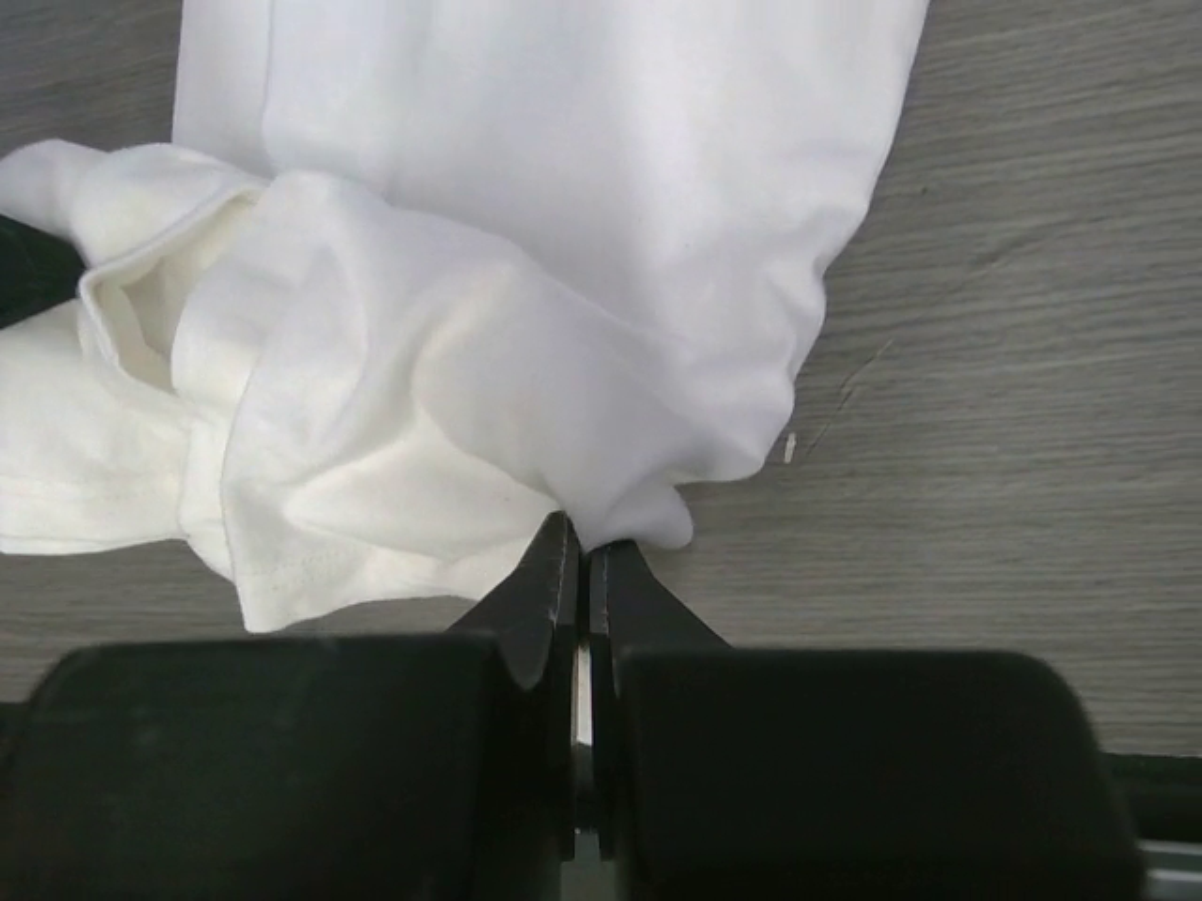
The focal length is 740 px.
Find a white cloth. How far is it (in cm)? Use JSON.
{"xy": [519, 290], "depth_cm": 15.4}
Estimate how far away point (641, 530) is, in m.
0.14
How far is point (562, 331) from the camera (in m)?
0.15
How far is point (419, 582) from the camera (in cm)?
17.8
